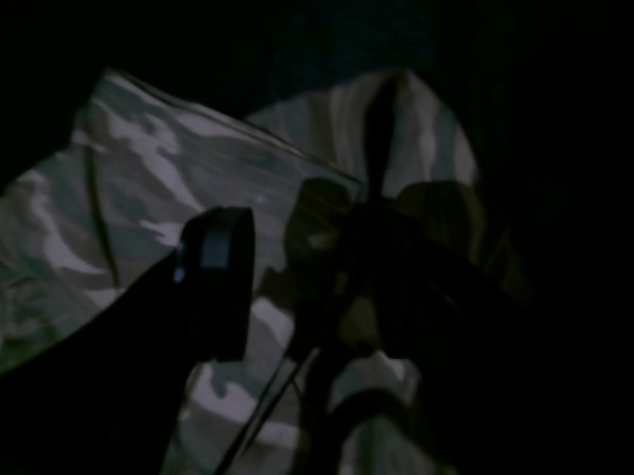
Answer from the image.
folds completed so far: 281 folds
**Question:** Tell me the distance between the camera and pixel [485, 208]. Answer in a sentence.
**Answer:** The camera is 13.2 cm from pixel [485, 208].

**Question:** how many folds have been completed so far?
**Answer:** 281 folds have been completed so far.

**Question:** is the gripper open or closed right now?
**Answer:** it's open, with a gap between the two dark fingers.

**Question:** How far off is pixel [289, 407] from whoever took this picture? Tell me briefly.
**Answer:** 15.2 cm, roughly.

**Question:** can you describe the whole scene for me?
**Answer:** it's a very dark view of two black gripper fingers reaching in over some patterned fabric. the fabric has wavy, camouflage-like patches in greyish and brownish tones, with visible folds and edges. the surroundings are almost completely black.

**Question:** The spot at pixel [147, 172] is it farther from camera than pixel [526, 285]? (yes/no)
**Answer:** yes

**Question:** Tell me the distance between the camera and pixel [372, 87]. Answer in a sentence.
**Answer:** The camera is 13.9 cm from pixel [372, 87].

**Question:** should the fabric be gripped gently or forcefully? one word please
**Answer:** gently

